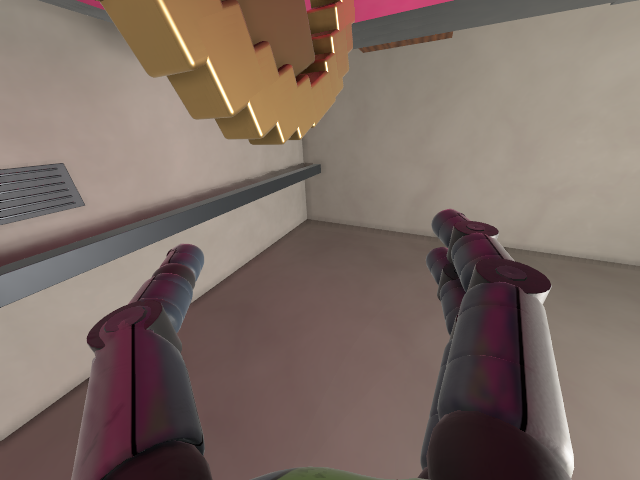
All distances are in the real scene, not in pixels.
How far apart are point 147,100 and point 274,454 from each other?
1214 mm

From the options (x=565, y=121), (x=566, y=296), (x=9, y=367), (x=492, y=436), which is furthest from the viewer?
(x=565, y=121)

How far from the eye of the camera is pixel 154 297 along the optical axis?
8.4 cm

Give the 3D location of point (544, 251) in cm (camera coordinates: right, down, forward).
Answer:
(143.5, 7.3, 143.6)

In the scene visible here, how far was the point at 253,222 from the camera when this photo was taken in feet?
4.76

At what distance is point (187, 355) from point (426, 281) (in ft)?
3.82

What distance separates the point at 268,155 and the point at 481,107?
1288 mm

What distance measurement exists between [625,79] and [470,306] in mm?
1835

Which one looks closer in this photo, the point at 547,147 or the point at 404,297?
the point at 404,297

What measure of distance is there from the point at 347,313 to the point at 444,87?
139.4 centimetres

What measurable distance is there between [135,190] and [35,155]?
0.24m

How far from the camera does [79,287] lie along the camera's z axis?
737 mm

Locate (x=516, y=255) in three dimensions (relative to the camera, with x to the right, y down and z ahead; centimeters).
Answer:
(124.3, 9.8, 142.1)

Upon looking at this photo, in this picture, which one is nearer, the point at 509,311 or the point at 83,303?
the point at 509,311

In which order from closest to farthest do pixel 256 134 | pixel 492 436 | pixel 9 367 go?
pixel 492 436
pixel 256 134
pixel 9 367

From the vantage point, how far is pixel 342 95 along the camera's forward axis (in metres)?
1.55

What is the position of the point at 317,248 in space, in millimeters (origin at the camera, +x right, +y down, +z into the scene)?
(-18, 60, 1595)

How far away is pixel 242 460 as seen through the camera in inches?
22.97

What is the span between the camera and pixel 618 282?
115.6cm

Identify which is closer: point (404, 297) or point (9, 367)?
point (9, 367)

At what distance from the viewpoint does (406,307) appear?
1.05 metres

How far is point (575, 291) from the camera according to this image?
1107 mm

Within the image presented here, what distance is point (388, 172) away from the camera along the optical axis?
1638 millimetres
